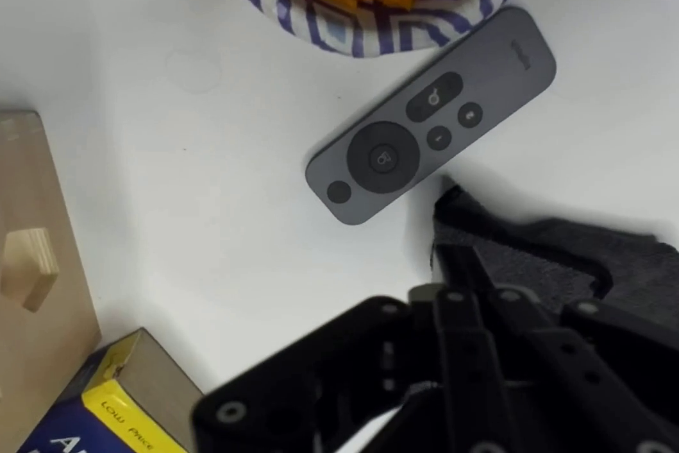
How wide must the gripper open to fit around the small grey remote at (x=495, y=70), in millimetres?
I'd say 46 millimetres.

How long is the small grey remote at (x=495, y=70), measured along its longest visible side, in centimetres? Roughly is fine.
Estimated 14 centimetres.

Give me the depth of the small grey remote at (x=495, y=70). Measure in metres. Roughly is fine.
That's 0.24 metres.

